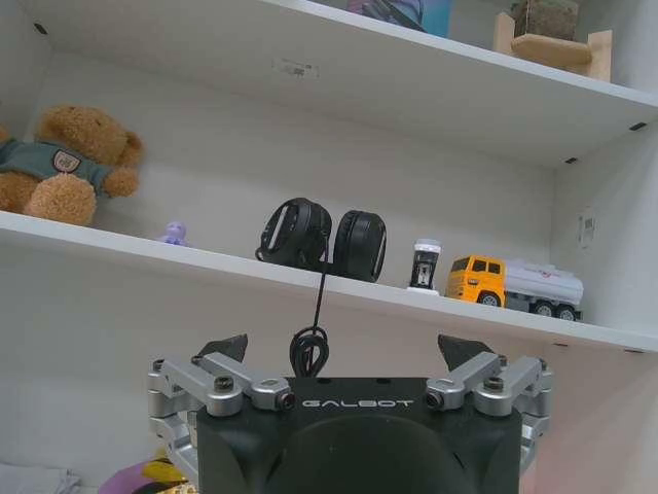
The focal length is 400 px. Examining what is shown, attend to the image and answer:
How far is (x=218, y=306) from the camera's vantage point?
2.166ft

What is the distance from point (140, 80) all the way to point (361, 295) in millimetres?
566

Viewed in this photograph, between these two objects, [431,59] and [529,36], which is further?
[529,36]

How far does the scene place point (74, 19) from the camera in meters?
0.602

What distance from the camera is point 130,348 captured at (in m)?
0.632

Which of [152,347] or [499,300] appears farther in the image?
[152,347]

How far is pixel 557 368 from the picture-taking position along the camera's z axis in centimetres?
67.8

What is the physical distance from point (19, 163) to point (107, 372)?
1.070 ft

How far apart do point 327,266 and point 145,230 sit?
0.350 metres

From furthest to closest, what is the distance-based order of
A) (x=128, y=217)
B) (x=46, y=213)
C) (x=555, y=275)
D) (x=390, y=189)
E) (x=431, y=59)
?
1. (x=390, y=189)
2. (x=128, y=217)
3. (x=555, y=275)
4. (x=431, y=59)
5. (x=46, y=213)

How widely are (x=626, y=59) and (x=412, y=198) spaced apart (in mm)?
406

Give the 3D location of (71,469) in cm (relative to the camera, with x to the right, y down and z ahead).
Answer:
(-37.6, 32.7, 59.2)

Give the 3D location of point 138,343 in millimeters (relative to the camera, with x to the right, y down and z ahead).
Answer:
(-295, 148, 635)

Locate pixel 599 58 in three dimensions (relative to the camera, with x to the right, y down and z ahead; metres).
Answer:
(0.438, -0.306, 0.635)

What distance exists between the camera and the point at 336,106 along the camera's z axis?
0.709m

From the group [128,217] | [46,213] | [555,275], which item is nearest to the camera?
[46,213]

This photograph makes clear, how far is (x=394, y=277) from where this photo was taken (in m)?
0.714

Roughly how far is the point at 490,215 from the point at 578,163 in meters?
0.179

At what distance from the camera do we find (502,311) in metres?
0.469

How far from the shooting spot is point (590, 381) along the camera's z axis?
23.85 inches

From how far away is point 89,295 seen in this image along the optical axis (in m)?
0.635

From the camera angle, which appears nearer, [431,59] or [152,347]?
[431,59]

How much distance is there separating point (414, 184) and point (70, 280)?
0.606m
